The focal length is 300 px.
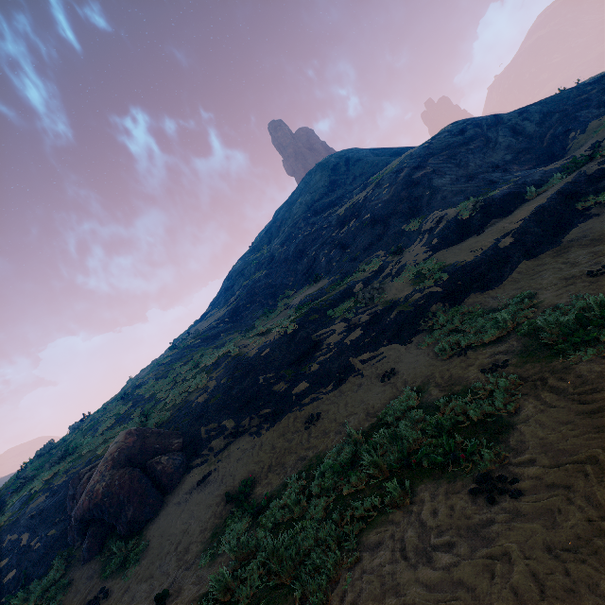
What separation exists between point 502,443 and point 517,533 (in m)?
1.43

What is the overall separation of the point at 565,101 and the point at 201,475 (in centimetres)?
3216

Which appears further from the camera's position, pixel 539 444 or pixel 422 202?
pixel 422 202

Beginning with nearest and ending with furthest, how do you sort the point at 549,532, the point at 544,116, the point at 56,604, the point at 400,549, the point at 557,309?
the point at 549,532 < the point at 400,549 < the point at 557,309 < the point at 56,604 < the point at 544,116

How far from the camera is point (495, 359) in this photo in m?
6.41

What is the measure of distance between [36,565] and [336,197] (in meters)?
34.6

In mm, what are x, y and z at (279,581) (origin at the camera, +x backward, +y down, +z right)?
(-4160, 3842, -319)

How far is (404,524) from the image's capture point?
152 inches

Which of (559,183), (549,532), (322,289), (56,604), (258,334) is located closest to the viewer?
(549,532)

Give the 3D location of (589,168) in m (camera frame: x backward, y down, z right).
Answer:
(-12.21, -5.40, 11.58)

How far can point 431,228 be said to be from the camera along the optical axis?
53.5 feet

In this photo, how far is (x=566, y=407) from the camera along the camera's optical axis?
3973mm

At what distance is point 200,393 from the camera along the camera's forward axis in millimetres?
14664

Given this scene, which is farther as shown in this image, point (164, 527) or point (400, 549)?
point (164, 527)

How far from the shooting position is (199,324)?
1314 inches

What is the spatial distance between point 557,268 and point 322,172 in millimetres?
35715

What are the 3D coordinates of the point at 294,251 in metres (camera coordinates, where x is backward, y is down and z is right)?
(-29.52, -4.93, -0.78)

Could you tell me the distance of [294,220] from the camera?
35969mm

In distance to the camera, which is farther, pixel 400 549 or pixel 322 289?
pixel 322 289

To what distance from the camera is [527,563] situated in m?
2.54

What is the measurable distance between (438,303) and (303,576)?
947cm

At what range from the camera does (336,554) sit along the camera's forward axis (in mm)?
3900

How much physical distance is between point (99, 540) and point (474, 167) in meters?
26.8
